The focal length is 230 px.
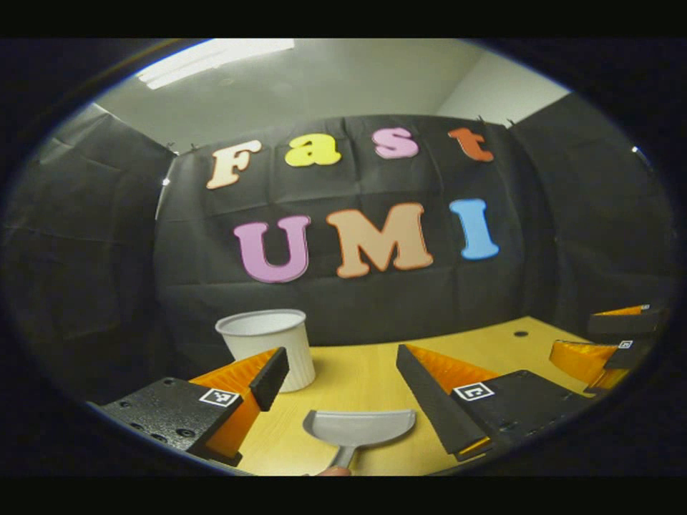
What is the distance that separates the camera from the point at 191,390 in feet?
0.206

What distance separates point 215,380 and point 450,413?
0.358ft

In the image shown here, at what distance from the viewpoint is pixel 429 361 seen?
113 millimetres

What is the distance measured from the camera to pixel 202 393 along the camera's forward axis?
6.3 cm

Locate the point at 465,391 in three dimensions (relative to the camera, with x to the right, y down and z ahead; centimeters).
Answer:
(4.9, 6.1, 6.6)

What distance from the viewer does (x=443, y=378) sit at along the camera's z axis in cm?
9.3

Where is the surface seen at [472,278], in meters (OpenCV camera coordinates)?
(0.407, 0.074, 0.629)

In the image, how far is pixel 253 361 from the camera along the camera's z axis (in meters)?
0.117

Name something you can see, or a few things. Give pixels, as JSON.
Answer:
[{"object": "white ribbed bin", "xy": [266, 347]}, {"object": "wooden table", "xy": [366, 375]}, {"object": "grey dustpan", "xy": [358, 428]}]

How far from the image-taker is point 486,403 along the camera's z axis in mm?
54

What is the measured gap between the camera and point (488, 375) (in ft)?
0.274

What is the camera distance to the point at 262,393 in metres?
0.093
